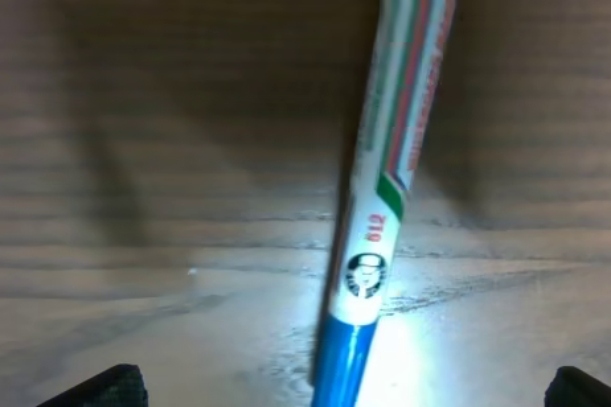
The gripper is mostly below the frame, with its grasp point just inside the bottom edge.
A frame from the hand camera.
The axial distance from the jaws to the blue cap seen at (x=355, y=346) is 0.024 m.
